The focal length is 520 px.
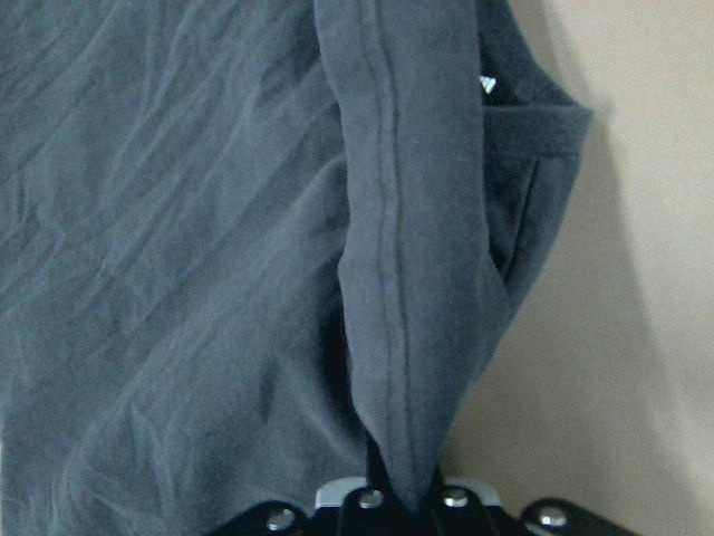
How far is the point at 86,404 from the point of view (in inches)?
10.33

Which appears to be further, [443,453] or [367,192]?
[443,453]

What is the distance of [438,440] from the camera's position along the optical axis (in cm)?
12.9

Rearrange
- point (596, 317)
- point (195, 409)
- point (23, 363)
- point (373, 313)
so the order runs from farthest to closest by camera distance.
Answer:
point (23, 363) → point (195, 409) → point (596, 317) → point (373, 313)

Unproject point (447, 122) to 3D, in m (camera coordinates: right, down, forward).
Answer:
(0.026, -0.041, 0.148)

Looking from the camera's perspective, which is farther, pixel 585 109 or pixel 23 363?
pixel 23 363

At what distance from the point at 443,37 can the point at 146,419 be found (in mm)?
201

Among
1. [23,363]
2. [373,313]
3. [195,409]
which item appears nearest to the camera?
[373,313]

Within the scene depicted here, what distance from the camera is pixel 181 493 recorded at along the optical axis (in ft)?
0.72

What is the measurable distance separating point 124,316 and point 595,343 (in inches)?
8.46

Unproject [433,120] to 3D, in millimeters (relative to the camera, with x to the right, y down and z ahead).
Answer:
(22, -42, 149)

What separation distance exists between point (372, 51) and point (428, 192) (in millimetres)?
52

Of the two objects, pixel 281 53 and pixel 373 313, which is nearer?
pixel 373 313

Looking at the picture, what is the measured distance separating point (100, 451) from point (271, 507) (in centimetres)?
17.9

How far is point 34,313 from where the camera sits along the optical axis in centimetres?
28.4

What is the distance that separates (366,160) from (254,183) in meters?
0.09

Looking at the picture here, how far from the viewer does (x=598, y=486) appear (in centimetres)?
17.0

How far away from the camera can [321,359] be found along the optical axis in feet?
0.63

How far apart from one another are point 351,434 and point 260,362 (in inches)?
1.83

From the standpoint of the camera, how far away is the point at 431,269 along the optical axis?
13.9 cm

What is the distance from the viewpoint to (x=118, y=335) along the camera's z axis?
25.9 cm

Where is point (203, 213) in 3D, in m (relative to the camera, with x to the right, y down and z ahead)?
(-0.072, -0.025, 0.242)

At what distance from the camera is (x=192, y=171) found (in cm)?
24.9
